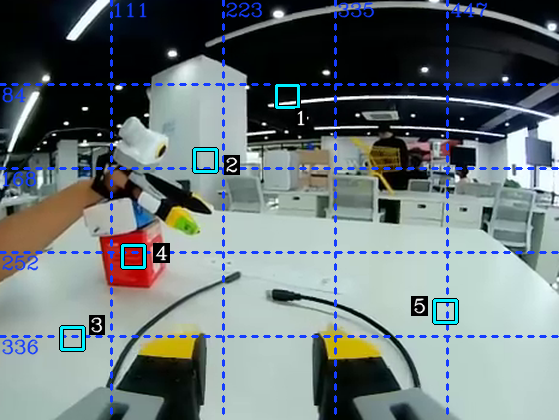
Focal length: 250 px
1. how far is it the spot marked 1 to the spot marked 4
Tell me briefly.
The distance is about 17.2 ft.
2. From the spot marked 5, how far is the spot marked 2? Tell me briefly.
Approximately 10.0 ft.
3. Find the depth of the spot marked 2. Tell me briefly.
9.8 ft or so.
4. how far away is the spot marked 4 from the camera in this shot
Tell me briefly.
Maybe 1.2 ft.
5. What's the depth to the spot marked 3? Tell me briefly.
About 0.7 ft.
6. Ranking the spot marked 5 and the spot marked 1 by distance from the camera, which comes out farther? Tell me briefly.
My answer is the spot marked 1.
